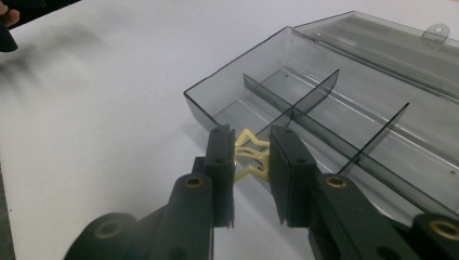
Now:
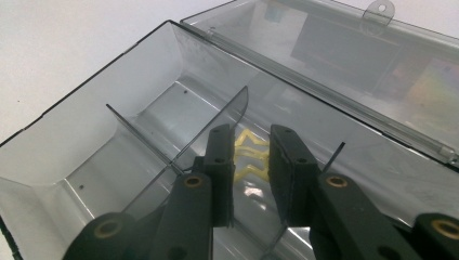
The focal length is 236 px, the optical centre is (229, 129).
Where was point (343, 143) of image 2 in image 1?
[408, 103]
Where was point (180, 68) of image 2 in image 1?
[284, 60]
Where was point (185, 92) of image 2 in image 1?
[286, 76]
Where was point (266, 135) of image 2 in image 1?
[348, 104]
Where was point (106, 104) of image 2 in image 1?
[244, 73]
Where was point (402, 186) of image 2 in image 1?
[449, 134]
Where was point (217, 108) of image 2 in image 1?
[312, 85]
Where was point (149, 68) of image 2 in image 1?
[270, 56]
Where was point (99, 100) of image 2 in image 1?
[241, 70]
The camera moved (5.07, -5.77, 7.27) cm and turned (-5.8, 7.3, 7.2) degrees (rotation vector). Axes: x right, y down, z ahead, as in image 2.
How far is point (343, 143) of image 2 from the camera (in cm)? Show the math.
Match in image 1: (408, 103)
Lens distortion: small
Without the rotation = (408, 103) rotated by (5.8, -7.3, -7.2) degrees = (362, 62)
Shift in y = 62 − 143 = -81 px
Pixels from centre = 62 − 129 = -67 px
Depth = (focal length × move down − pixels from centre × move ahead) ÷ shift = (236 × (-5.77) − (-67) × 7.27) ÷ (-81) = (-1361.72 − (-487.09)) ÷ (-81) = -874.63 ÷ (-81) = 10.8 cm
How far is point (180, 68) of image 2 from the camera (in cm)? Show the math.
Match in image 1: (284, 60)
Lens distortion: small
Without the rotation = (284, 60) rotated by (5.8, -7.3, -7.2) degrees = (244, 30)
Shift in x = 244 − 180 = 64 px
Pixels from centre = 244 − 229 = 15 px
Depth = (focal length × move right − pixels from centre × move ahead) ÷ shift = (236 × 5.07 − 15 × 7.27) ÷ 64 = (1196.52 − 109.05) ÷ 64 = 1087.47 ÷ 64 = 17.0 cm
